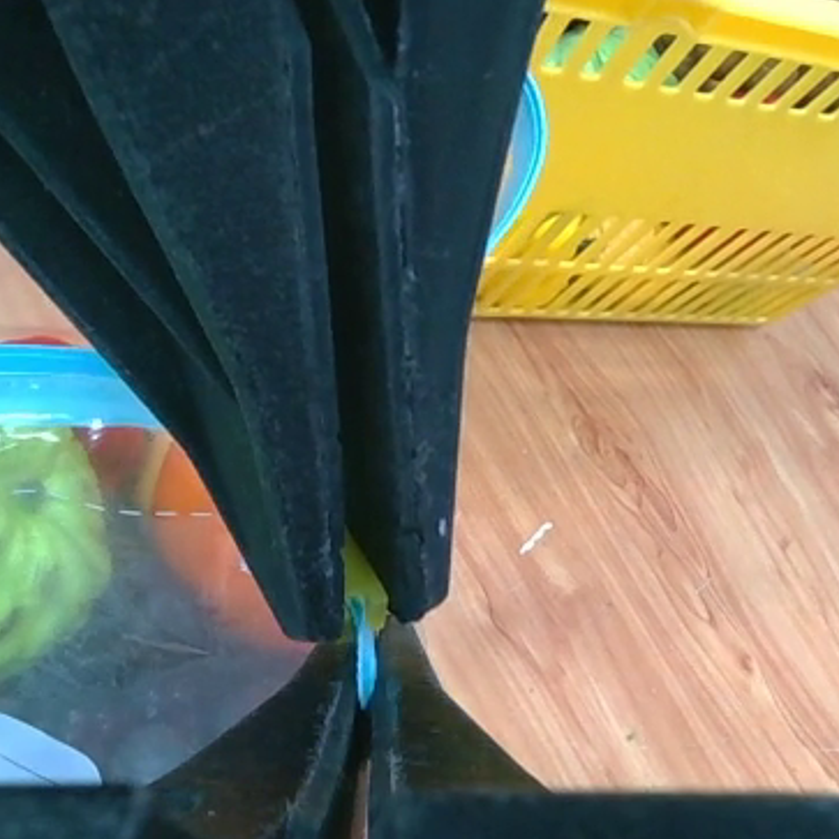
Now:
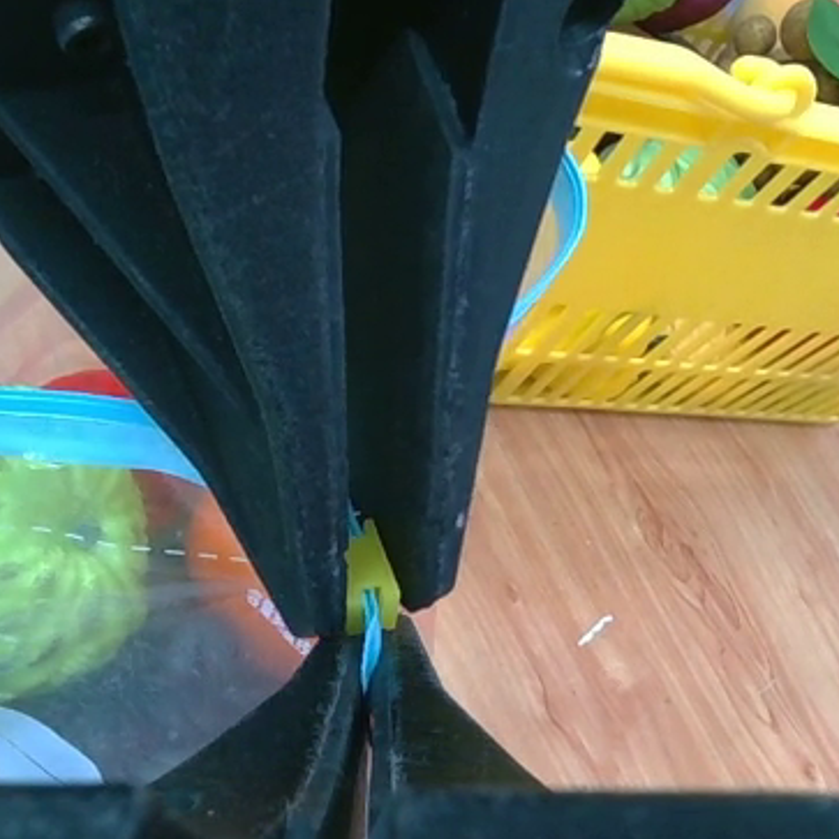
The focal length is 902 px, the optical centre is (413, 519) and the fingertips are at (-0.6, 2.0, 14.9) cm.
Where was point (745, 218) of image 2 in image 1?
[672, 106]
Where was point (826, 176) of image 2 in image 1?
[752, 58]
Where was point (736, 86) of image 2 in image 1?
out of view
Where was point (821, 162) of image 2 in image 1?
[746, 42]
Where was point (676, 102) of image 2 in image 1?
out of view
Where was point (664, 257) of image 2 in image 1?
[591, 151]
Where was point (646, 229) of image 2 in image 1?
[572, 121]
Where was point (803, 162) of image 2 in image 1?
[728, 43]
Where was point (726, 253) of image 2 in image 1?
[654, 145]
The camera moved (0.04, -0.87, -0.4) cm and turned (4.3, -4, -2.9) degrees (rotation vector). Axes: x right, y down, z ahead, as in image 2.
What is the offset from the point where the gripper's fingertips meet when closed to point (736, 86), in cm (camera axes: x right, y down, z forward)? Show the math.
Match in image 1: out of view, so can't triangulate
Depth by eye: about 25.1 cm
Right of the camera: about 9.1 cm
Down from the camera: about -12.2 cm
From the fingertips = (right, down, depth) - fingertips = (9.1, -12.2, 25.1) - (-0.6, 2.0, 14.9) = (9.7, -14.2, 10.2) cm
If I closed now, would that point be between the fingertips? no
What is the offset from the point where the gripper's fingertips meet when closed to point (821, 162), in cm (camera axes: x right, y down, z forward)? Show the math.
Match in image 1: (746, 42)
Lens distortion: too large to triangulate
Depth by eye: about 28.9 cm
Right of the camera: about 13.2 cm
Down from the camera: about -11.6 cm
From the fingertips = (right, down, depth) - fingertips = (13.2, -11.6, 28.9) - (-0.6, 2.0, 14.9) = (13.8, -13.6, 14.0) cm
If I closed now, would that point be between the fingertips? no
